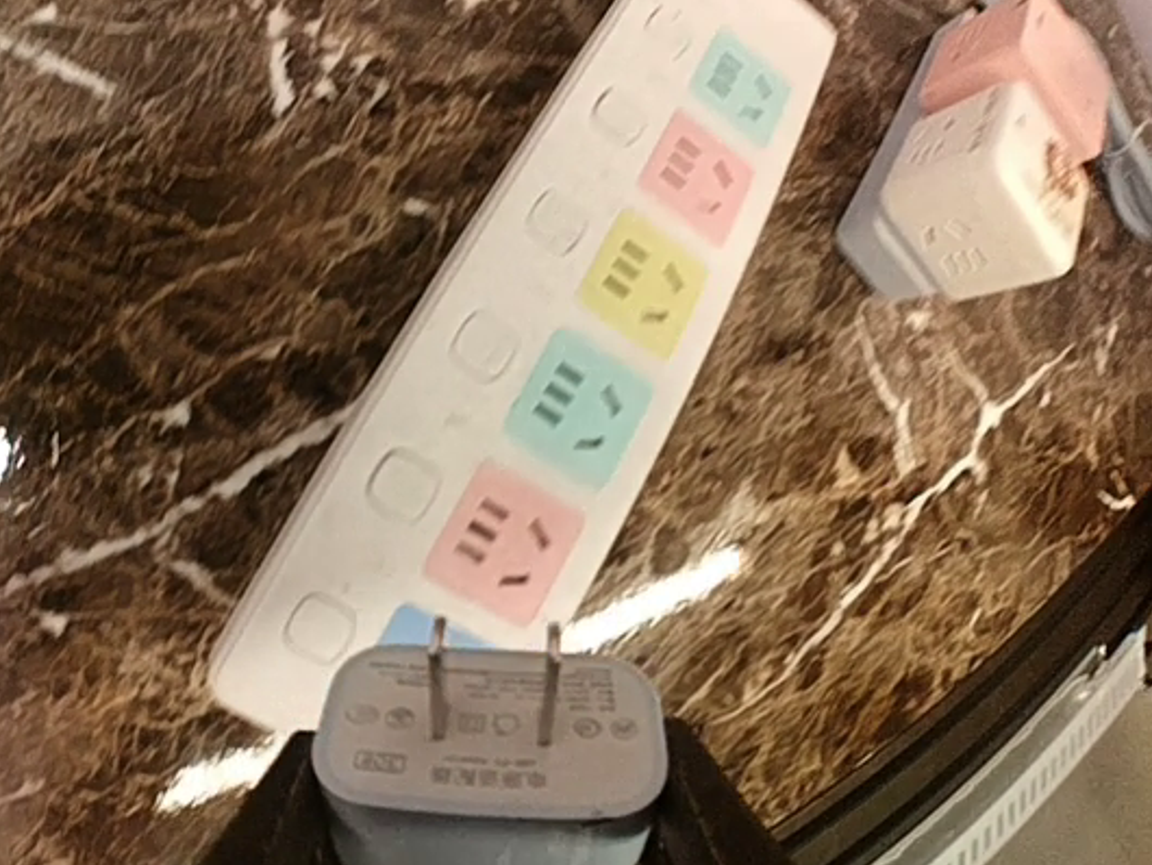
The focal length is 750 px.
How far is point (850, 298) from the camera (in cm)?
27.0
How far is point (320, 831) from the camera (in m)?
0.078
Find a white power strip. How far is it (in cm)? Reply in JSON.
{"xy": [474, 494], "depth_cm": 18.9}
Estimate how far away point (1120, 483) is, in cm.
32.9
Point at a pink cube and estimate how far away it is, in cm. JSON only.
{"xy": [1024, 40], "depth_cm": 20.7}
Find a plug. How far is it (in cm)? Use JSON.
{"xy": [474, 768], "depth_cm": 7.6}
